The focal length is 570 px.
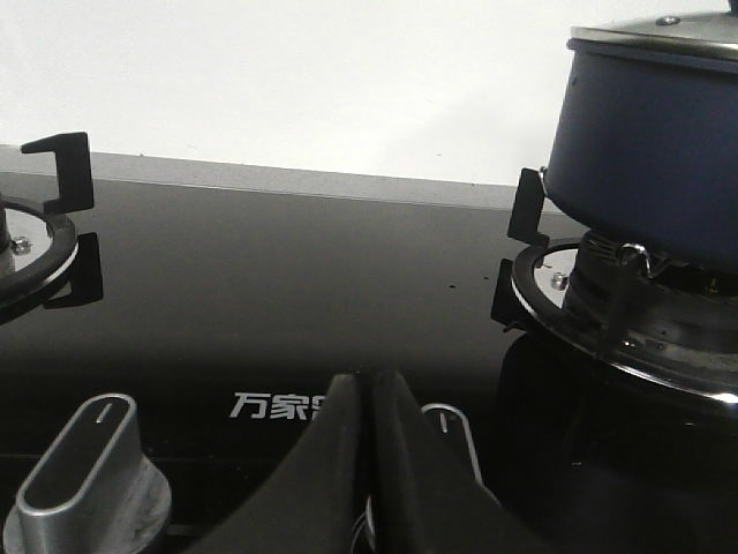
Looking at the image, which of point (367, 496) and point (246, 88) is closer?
point (367, 496)

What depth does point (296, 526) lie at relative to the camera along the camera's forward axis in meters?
0.065

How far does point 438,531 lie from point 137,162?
0.530m

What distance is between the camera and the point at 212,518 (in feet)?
0.609

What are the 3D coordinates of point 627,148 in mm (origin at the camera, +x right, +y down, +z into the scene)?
(117, -48, 259)

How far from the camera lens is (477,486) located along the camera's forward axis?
0.247 ft

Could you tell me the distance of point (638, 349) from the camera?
0.945 ft

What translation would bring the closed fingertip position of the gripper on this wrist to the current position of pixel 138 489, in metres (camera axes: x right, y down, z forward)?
(-0.065, 0.034, 0.046)

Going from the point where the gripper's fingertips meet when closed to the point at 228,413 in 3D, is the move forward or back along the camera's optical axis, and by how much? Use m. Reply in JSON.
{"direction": "forward", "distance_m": 0.115}

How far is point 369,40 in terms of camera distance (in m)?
0.519

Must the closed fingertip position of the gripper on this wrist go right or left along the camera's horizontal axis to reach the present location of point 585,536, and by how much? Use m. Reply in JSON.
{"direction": "right", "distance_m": 0.074}

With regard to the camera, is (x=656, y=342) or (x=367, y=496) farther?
(x=656, y=342)

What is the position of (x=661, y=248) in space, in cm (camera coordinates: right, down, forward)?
(13.2, -0.2, 26.0)

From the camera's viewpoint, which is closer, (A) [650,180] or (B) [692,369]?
(A) [650,180]

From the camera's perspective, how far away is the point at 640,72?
0.248m

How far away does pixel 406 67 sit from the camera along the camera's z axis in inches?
20.89

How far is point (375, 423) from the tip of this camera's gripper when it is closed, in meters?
0.019

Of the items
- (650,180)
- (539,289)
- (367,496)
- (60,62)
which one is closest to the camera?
(367,496)

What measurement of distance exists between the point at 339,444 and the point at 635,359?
0.794 feet

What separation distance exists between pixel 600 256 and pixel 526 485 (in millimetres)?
145

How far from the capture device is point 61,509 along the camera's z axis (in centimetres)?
13.0

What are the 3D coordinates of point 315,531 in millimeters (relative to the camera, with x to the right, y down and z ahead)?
(-6, 31, 64)

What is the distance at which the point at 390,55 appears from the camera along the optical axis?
0.525m

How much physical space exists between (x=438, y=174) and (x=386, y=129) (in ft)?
0.233

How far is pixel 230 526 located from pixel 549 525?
166 millimetres

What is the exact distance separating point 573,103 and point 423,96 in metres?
0.268

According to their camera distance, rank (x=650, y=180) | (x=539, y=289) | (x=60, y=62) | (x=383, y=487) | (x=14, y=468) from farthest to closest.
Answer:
(x=60, y=62) → (x=539, y=289) → (x=650, y=180) → (x=14, y=468) → (x=383, y=487)
